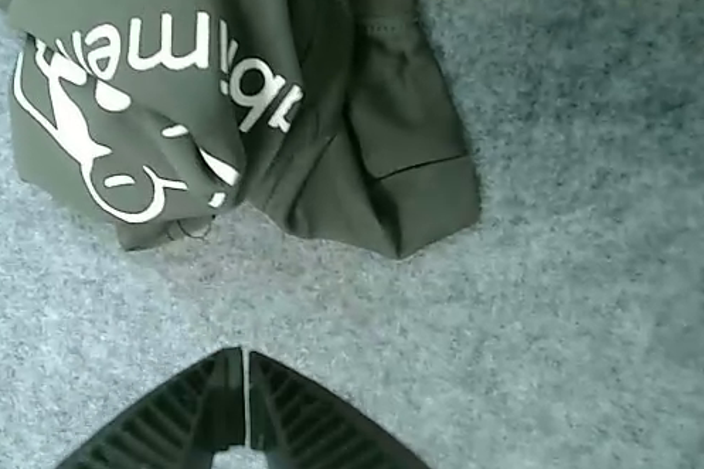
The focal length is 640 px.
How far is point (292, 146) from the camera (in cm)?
20.5
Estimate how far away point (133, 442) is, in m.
0.10
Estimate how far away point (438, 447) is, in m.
0.25
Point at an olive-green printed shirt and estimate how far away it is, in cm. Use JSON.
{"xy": [208, 72], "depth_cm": 14.8}
